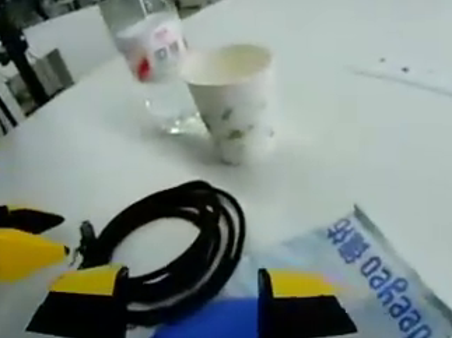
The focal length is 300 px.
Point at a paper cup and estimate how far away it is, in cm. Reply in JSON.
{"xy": [232, 112], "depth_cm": 20.0}
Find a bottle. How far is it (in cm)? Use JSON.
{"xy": [143, 21], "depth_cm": 23.5}
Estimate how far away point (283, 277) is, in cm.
9.2
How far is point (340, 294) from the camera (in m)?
0.121
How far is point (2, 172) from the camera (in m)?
0.361
